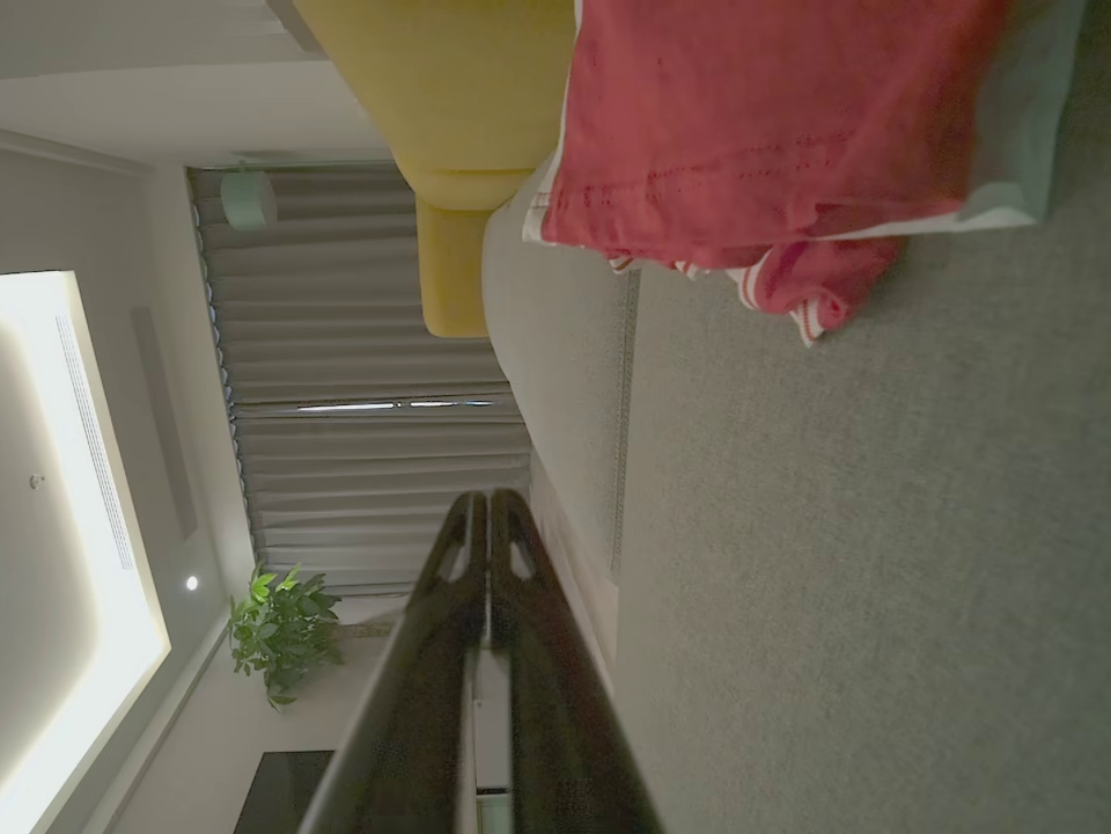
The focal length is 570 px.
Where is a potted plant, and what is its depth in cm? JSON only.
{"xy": [279, 630], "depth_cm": 333.5}
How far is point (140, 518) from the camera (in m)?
3.240
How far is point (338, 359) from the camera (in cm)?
367.7
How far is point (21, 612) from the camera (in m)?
2.555
